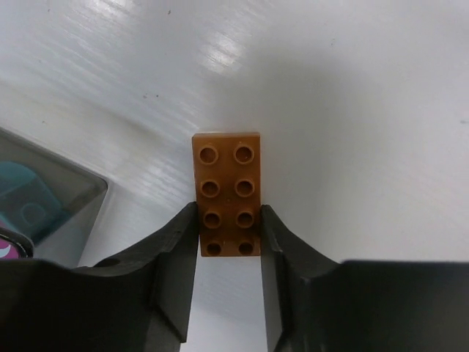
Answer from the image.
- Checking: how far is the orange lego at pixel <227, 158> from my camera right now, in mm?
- 130 millimeters
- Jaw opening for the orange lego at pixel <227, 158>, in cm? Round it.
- 3 centimeters
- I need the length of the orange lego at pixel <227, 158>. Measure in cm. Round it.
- 6 centimeters
